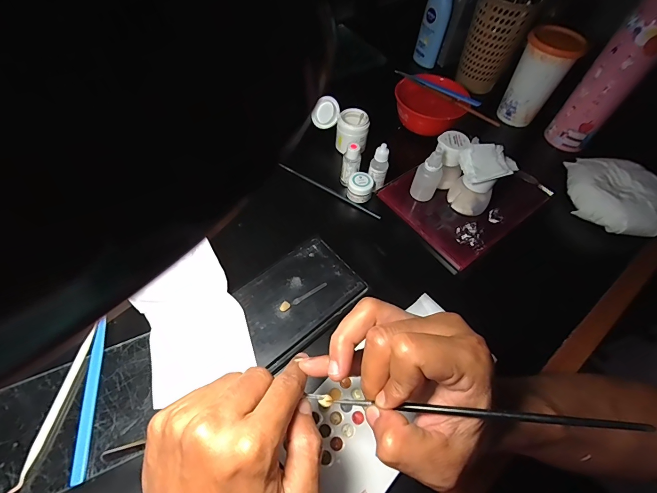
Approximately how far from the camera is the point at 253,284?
0.361 metres

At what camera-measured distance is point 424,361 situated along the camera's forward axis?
179mm

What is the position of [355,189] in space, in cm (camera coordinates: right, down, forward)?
(3.4, -7.2, 43.3)

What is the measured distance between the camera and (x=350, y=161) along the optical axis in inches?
17.08

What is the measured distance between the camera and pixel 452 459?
18.3 cm

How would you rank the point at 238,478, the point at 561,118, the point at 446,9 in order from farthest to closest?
the point at 446,9 → the point at 561,118 → the point at 238,478

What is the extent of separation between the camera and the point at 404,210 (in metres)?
0.438

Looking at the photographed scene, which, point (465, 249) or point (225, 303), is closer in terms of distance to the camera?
point (225, 303)

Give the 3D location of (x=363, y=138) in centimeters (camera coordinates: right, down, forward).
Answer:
(4.8, -15.0, 47.5)

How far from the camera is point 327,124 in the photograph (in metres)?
0.485

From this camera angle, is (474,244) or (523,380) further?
(474,244)

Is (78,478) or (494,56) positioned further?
(494,56)

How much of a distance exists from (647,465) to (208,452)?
32.0 centimetres

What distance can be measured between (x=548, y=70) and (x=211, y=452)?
585 mm

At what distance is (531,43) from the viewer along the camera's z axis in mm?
475

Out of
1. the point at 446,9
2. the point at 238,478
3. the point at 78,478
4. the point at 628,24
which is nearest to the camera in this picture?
the point at 238,478

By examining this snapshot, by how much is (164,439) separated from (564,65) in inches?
23.71

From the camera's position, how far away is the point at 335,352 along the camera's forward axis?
20.8 cm

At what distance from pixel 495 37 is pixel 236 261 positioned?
51.0 centimetres

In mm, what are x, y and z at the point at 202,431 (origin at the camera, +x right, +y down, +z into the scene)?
(-65, 96, 177)

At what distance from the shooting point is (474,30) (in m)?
0.540

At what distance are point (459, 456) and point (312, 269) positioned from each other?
227 mm

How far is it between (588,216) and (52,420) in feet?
2.026
